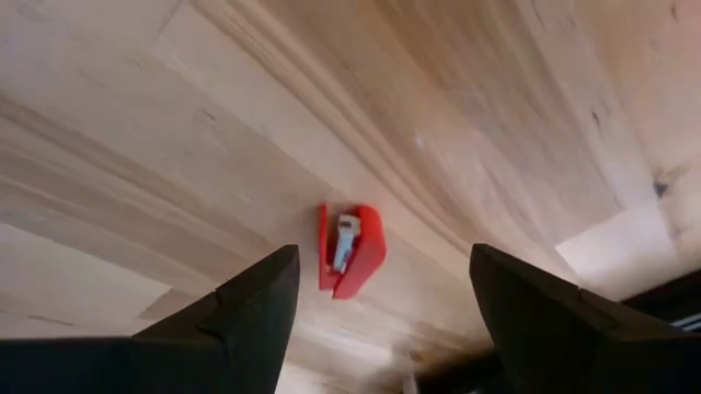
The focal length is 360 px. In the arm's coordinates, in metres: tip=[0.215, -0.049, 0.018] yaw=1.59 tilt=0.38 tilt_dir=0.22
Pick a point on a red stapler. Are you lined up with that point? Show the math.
Red stapler: at (351, 250)
Spot straight below the gripper: (378, 188)
Gap right in the picture ~ -0.012 m
Gap up in the picture ~ -0.016 m
Picture right, in the arm's axes = (cos(yaw), sin(yaw)) = (cos(1.59), sin(1.59)) = (-0.019, 1.000)
Picture up, in the arm's axes = (-sin(yaw), cos(yaw)) = (-1.000, -0.019)
Move = gap right * picture right + gap up * picture up = -0.012 * (-0.019, 1.000) + (-0.016) * (-1.000, -0.019) = (0.016, -0.012) m
New position = tip + move = (0.215, -0.049) + (0.016, -0.012) = (0.231, -0.061) m
Distance to move = sqrt(0.016**2 + (-0.012)**2) = 0.02000 m
Lined up (within 0.02 m)? 0.02000 >= 0.02, so no
